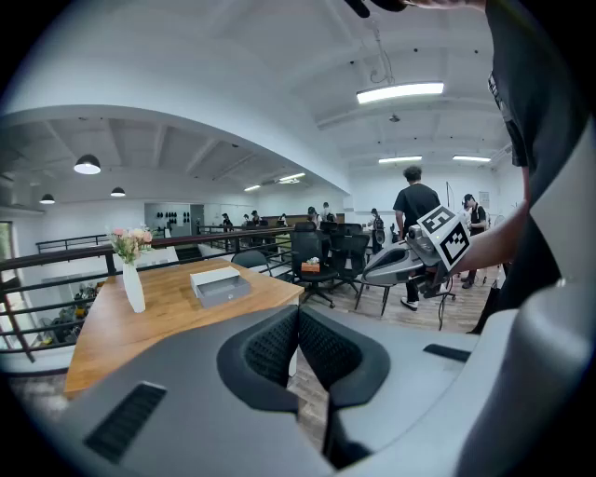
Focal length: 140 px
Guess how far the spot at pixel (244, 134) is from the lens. 160 centimetres
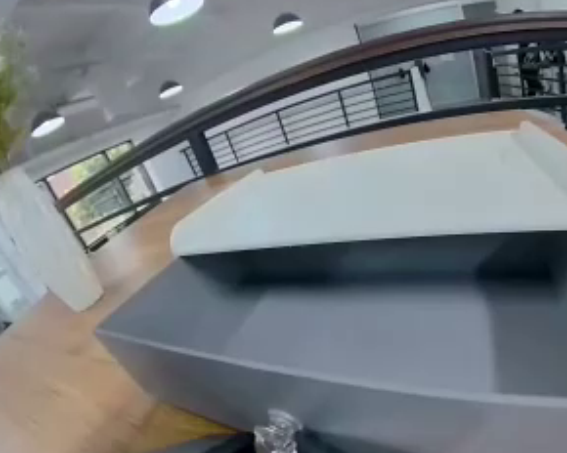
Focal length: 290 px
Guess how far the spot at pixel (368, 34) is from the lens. 570 centimetres
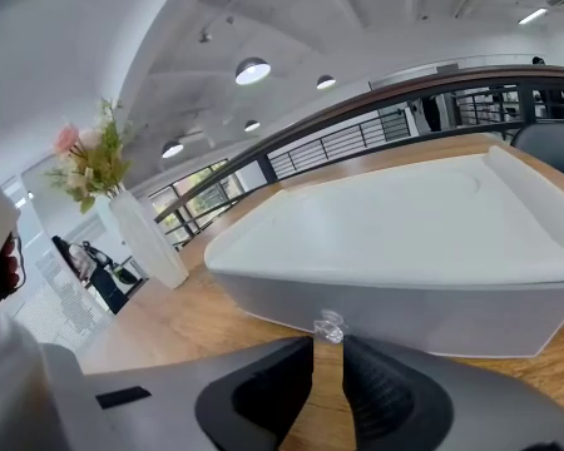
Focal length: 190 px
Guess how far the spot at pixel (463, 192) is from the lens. 10 centimetres
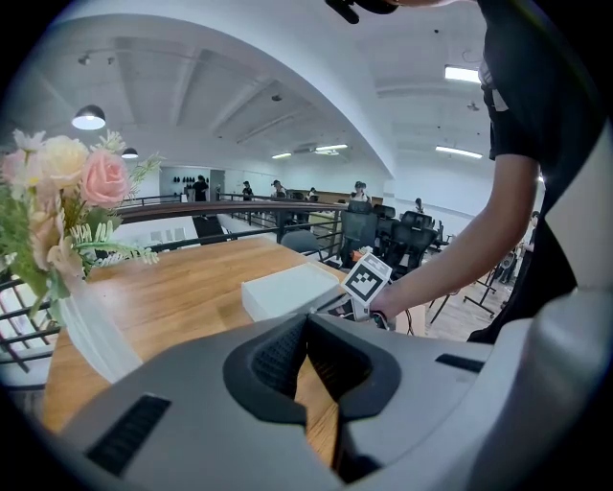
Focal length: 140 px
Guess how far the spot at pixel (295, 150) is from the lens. 569 centimetres
